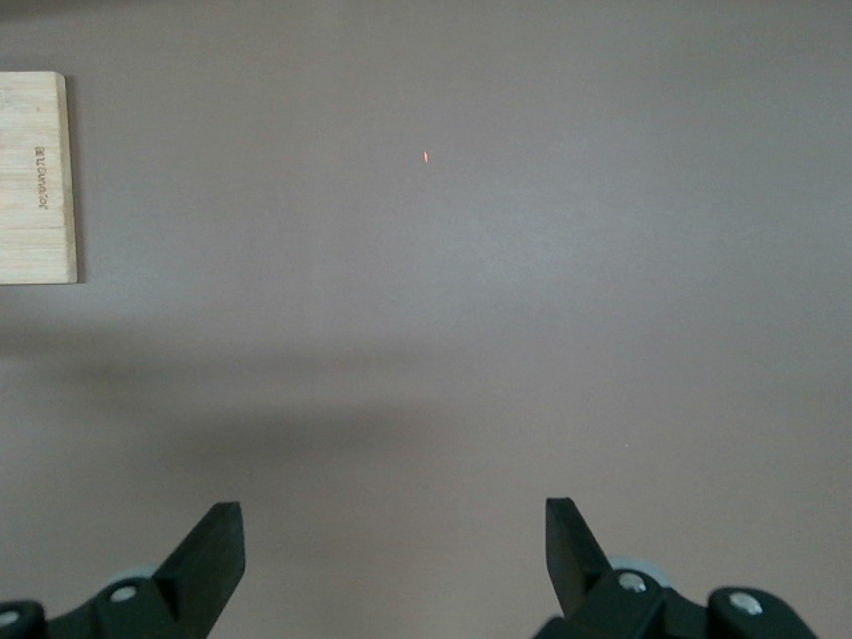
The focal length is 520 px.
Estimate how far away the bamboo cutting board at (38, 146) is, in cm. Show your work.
True size ≈ 24.0 cm
Edge pixels: (38, 72), (38, 282)
Size in the image = 282 - 72 = 210 px
Depth = focal length * true size / size in the image = 520 * 24.0 / 210 = 59.4 cm
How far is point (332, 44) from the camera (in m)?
0.590
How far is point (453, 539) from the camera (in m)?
0.623
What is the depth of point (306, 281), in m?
0.607
